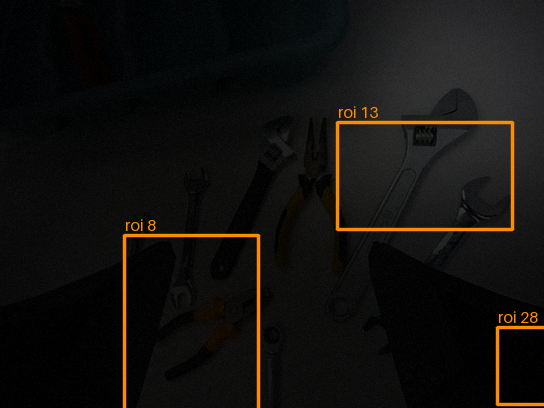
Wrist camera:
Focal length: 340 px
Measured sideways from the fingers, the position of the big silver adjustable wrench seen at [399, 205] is 122 millimetres to the right.
